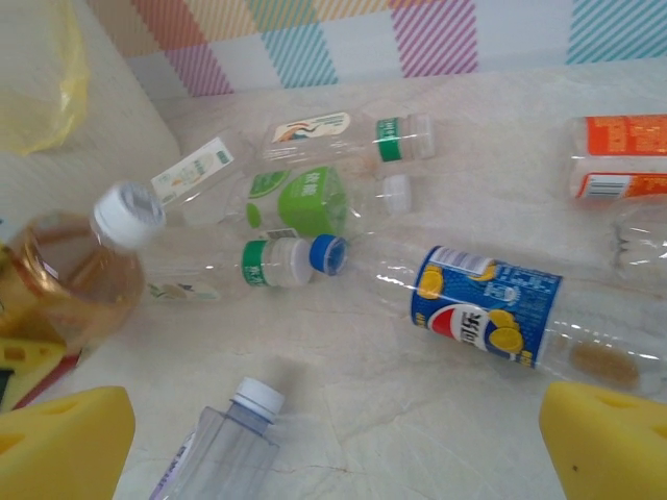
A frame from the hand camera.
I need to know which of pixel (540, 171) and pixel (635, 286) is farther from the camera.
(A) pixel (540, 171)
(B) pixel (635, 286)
A
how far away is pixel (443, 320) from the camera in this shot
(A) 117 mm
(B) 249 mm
B
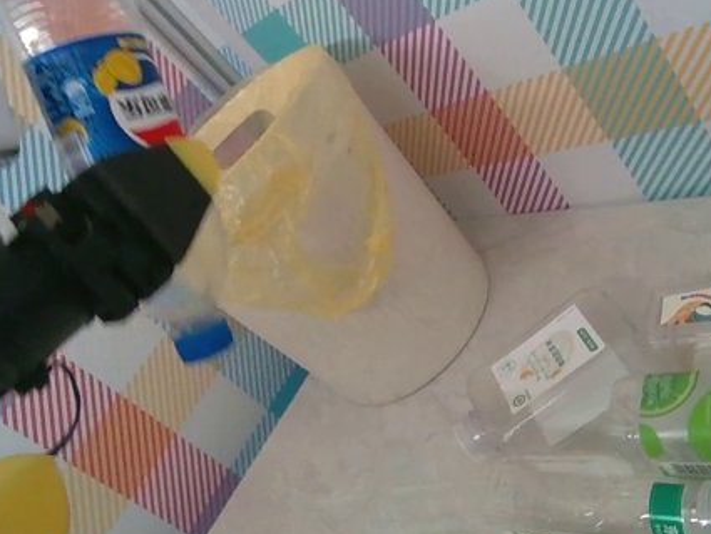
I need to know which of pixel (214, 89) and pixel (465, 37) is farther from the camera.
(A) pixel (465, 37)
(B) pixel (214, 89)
B
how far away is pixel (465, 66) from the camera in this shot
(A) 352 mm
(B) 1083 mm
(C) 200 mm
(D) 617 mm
D
